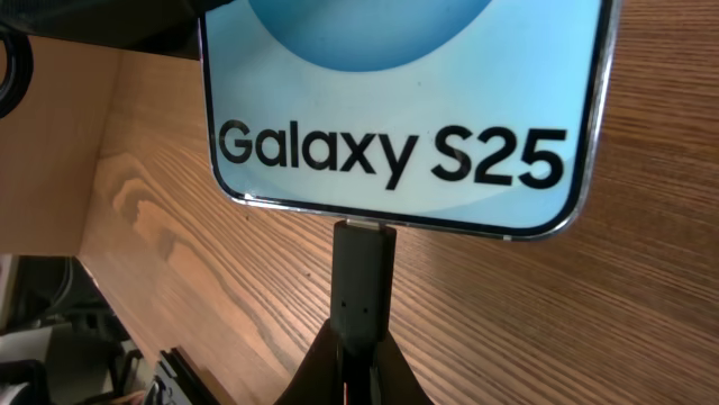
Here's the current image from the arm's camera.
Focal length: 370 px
distance camera the charger at (362,294)
Report lengths in centimetres.

The distance between the lens and the charger at (362,294) is 7.5 cm.

which of the phone at (404,101) and the spot at (39,225) does the camera see from farther away

In this photo, of the phone at (404,101) and the spot at (39,225), the more distant one is the spot at (39,225).

farther from camera: the spot at (54,219) or the spot at (171,160)?

Of the spot at (54,219) and the spot at (171,160), the one sitting further away is the spot at (54,219).

How distant is the charger at (362,294) from the phone at (404,101) in centimetres?

The Euclidean distance from the phone at (404,101) to the charger at (362,294) measures 3.9 cm.

quick q: the spot at (311,127) farther from cam than the spot at (48,102)?

No

